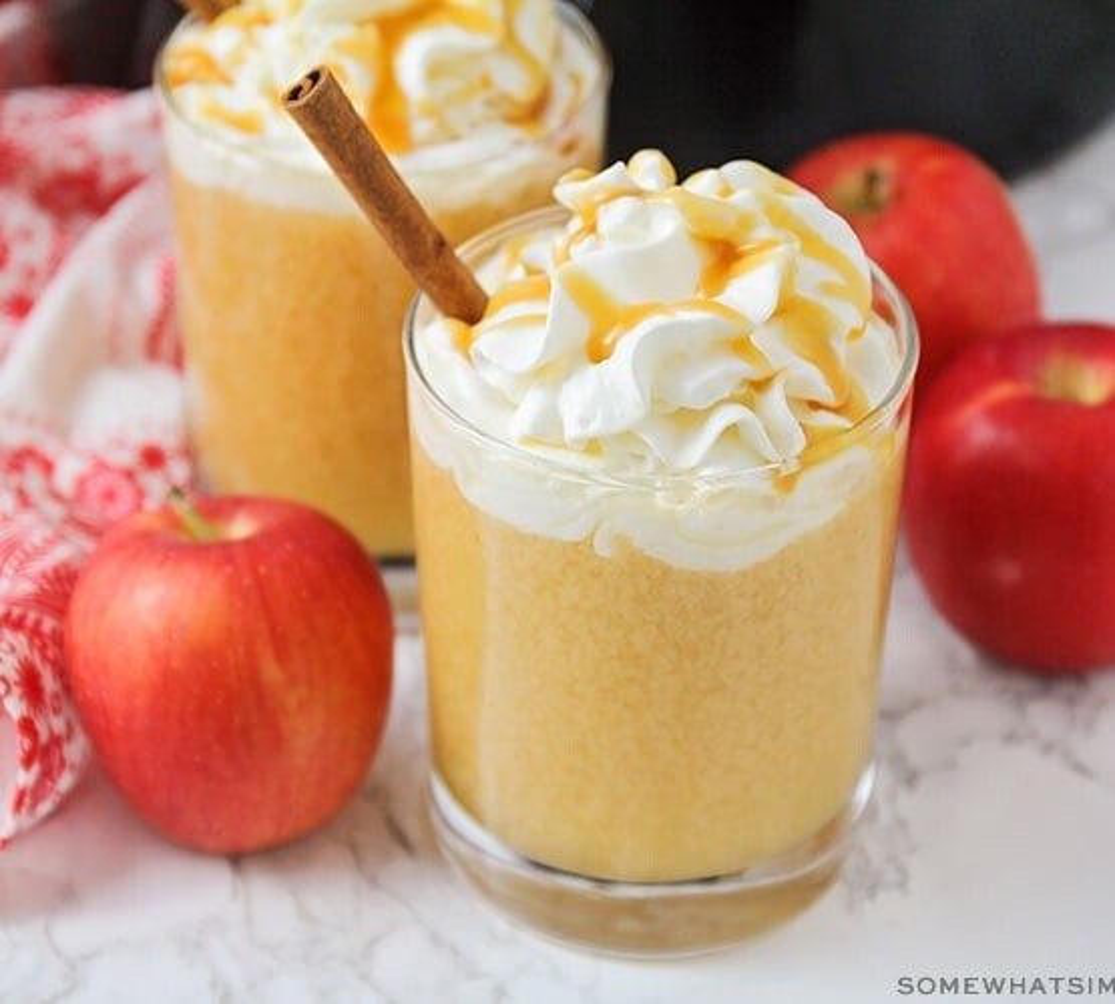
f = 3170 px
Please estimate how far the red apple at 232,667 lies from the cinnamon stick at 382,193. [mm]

91 mm

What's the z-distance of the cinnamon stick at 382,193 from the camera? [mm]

532 mm

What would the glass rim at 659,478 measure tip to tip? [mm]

85 mm

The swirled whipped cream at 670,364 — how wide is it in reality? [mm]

77 mm

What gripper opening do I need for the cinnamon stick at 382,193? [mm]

8 mm

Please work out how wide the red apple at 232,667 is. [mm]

63 mm

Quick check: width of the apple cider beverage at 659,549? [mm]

78 mm

